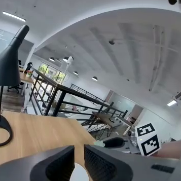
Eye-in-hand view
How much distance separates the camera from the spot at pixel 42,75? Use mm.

~1558 mm

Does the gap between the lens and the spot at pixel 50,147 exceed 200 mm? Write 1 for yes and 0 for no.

1

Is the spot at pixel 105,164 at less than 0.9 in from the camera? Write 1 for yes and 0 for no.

0

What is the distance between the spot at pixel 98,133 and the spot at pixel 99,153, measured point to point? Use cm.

~271.8 cm

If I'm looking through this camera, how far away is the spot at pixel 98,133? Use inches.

~93.7 in

